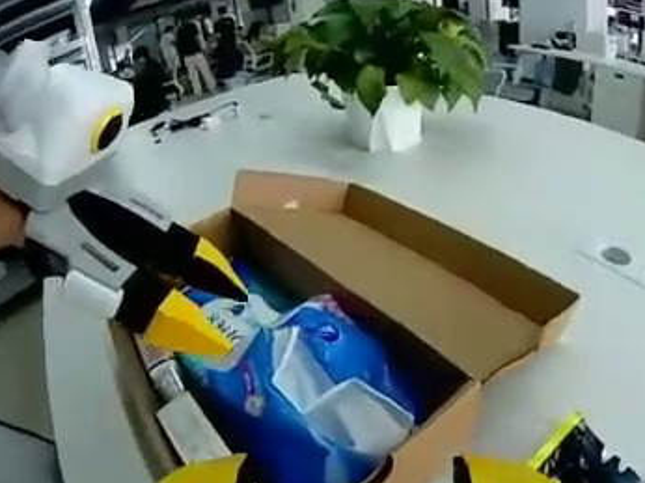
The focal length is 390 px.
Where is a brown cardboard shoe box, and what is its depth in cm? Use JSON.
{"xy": [457, 312], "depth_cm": 28.7}
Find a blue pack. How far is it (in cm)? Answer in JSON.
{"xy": [308, 396], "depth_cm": 20.6}
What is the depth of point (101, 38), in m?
4.20
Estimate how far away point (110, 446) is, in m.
0.27
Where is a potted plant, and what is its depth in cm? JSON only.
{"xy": [383, 56], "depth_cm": 54.1}
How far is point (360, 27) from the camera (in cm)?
49.8
